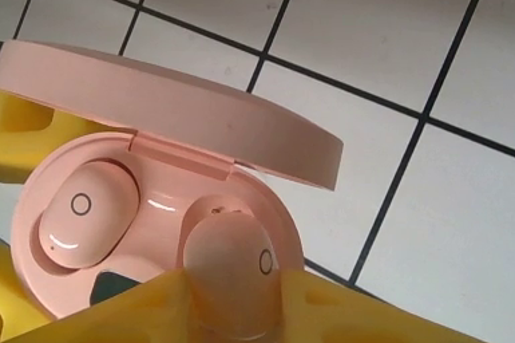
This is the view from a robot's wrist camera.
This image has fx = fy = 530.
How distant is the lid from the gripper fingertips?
43 mm.
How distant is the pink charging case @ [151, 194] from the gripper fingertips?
25 mm.
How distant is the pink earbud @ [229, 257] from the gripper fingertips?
13 mm.
